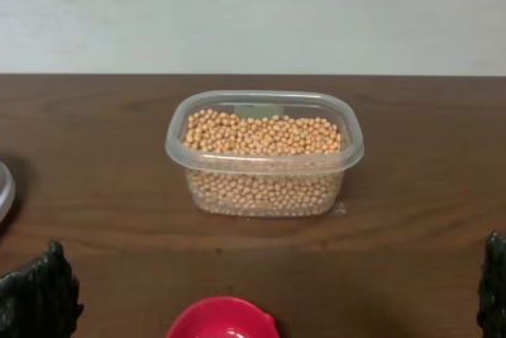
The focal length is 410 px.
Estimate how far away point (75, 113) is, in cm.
50.4
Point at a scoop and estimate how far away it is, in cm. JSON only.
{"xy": [220, 336], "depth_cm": 23.8}
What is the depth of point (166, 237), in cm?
33.0
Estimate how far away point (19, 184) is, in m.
0.384
